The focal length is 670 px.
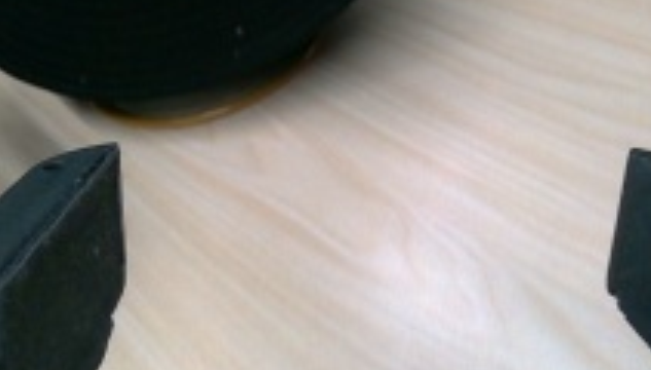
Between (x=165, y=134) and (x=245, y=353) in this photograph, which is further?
(x=165, y=134)

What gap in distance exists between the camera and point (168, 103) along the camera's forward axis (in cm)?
36.7

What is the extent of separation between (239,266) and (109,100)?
120 millimetres

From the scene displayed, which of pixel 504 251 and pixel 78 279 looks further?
pixel 504 251

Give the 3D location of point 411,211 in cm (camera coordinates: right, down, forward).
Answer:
(3.8, 1.1, 29.9)

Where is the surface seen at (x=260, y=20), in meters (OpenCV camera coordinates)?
(-0.031, -0.079, 0.315)

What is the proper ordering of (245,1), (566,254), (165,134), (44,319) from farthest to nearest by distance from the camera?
(165,134)
(245,1)
(566,254)
(44,319)

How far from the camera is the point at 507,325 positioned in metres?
0.256

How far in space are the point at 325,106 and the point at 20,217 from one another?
0.943ft

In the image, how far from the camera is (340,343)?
265mm

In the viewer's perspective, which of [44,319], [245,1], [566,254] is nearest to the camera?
[44,319]

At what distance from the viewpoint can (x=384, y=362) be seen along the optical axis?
257 millimetres

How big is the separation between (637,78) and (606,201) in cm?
7.7

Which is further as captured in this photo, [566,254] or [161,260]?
[161,260]

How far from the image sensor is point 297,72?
14.95 inches

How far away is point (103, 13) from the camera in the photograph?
1.040ft

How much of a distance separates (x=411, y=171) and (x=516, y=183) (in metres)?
0.047

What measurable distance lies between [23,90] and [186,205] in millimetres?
179

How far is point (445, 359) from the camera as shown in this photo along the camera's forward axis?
0.252 meters

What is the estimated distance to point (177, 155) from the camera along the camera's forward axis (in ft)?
1.166

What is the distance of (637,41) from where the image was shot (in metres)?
0.337

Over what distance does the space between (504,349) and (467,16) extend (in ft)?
0.667

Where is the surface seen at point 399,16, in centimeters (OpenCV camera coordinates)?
(4.3, -10.0, 39.2)
